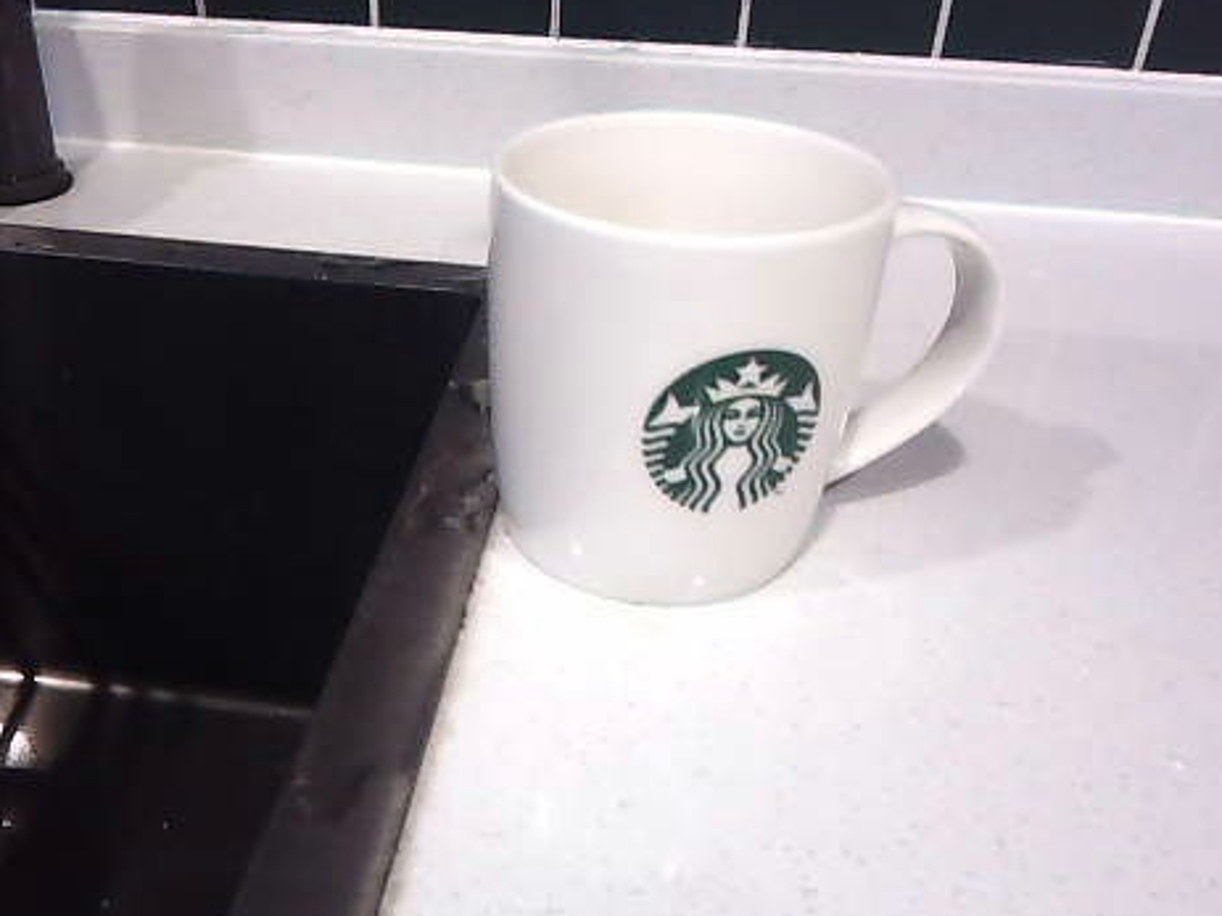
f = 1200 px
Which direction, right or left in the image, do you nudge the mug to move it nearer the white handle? right
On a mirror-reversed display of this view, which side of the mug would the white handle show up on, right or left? left
